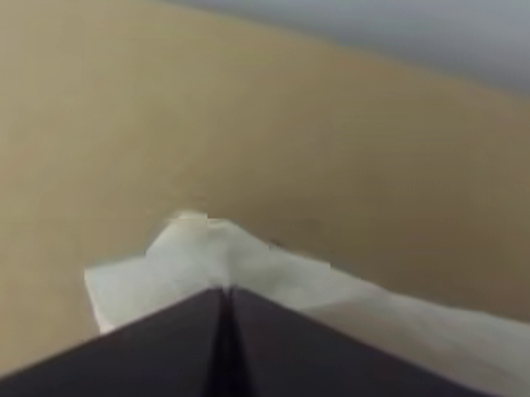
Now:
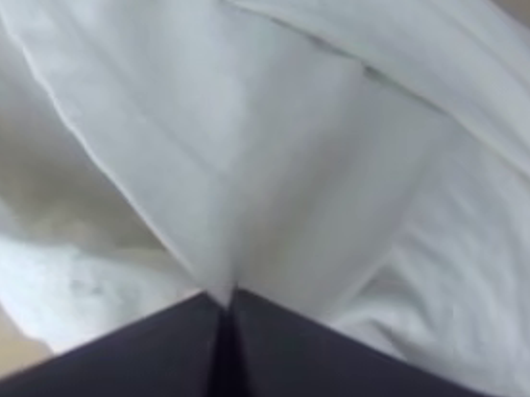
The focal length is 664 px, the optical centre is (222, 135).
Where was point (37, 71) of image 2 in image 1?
out of view
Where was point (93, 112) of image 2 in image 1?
out of view
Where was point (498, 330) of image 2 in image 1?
out of view
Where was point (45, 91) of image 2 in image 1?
out of view
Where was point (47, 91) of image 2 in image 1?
out of view
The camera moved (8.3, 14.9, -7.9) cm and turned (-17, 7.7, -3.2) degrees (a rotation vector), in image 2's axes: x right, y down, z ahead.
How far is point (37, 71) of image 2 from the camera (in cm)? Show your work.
Match in image 1: out of view, so can't triangulate
Depth by eye ≈ 20.7 cm
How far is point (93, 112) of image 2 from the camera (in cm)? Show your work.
Match in image 1: out of view, so can't triangulate
Depth by eye ≈ 20.9 cm
